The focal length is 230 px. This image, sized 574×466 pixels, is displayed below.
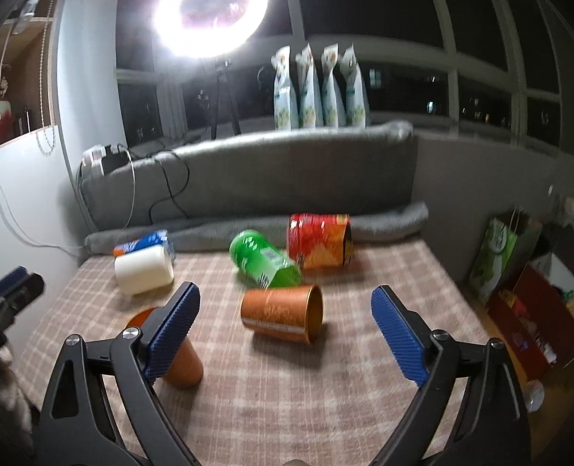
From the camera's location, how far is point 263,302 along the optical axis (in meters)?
0.250

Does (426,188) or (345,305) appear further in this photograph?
(426,188)

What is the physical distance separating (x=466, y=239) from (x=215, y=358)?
0.643 meters

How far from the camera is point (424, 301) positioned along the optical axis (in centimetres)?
27.4

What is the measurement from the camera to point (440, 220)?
46.2 centimetres

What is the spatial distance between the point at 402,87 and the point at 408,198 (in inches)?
37.87

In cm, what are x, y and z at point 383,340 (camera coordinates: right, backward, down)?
(11.7, -24.0, 13.1)

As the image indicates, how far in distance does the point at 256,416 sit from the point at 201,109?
1.313m

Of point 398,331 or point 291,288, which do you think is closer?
point 398,331

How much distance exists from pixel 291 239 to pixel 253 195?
15.6 cm

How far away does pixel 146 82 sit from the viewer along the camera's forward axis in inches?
30.81

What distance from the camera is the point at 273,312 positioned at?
0.780 ft

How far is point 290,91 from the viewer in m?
0.488

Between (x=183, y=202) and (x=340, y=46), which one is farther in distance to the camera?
(x=340, y=46)

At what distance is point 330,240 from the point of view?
1.082 feet

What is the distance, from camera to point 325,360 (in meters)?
0.230

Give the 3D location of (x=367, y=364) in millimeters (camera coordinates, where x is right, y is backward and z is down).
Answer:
(90, -215, 148)

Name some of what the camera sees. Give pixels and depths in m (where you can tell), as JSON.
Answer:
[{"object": "beige checked tablecloth", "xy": [282, 397], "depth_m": 0.195}, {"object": "copper-orange metal cup", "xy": [282, 314], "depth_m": 0.233}, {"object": "green plastic bottle", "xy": [264, 263], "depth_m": 0.312}, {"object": "bright ring light", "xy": [209, 17]}, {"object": "white plastic cylinder", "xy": [144, 273], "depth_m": 0.325}]
